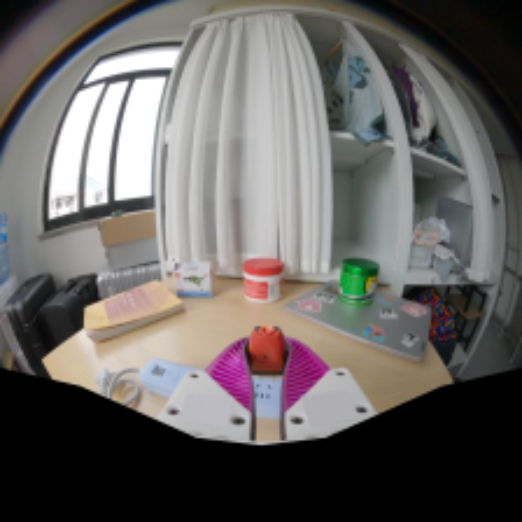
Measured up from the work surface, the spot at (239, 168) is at thirteen inches.
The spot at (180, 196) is ten inches above the work surface.
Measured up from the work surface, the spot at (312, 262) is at three inches.
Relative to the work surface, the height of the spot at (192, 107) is twenty-two inches.
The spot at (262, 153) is fifteen inches above the work surface.
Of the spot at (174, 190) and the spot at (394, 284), the spot at (394, 284) is lower.
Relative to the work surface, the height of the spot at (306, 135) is sixteen inches.
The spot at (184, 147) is sixteen inches above the work surface.
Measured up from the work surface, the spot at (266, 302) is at zero inches.
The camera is nine inches above the work surface.
